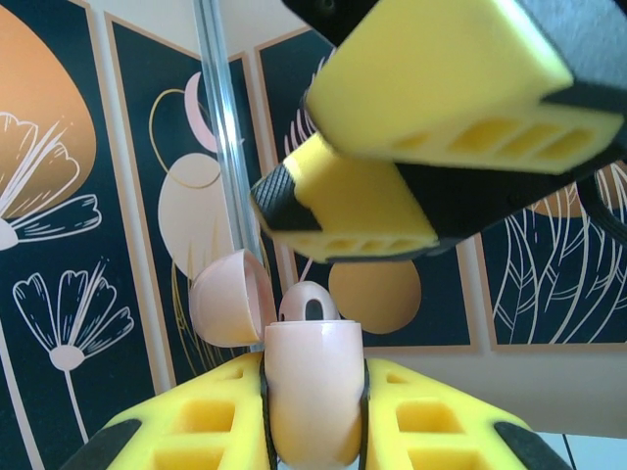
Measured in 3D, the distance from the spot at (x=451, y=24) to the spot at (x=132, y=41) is 28 inches.
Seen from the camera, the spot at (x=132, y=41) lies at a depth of 25 inches.
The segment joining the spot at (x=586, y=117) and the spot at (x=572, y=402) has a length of 28 inches.
